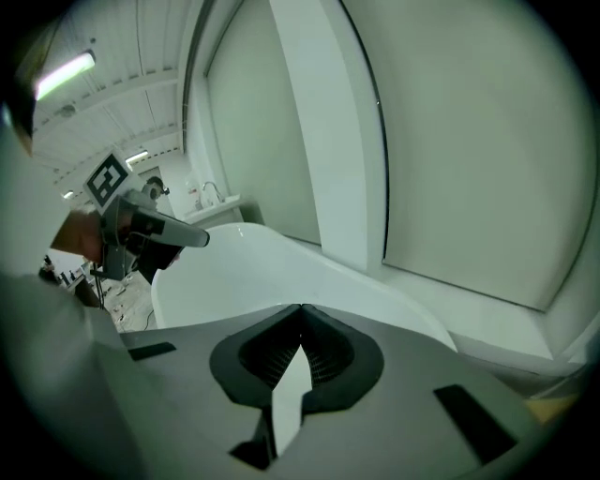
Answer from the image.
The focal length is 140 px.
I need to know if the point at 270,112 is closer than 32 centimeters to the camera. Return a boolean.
false
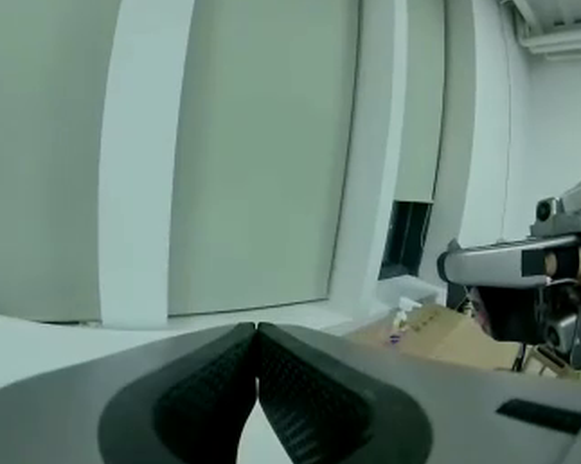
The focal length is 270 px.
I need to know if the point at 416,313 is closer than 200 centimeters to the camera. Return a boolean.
true
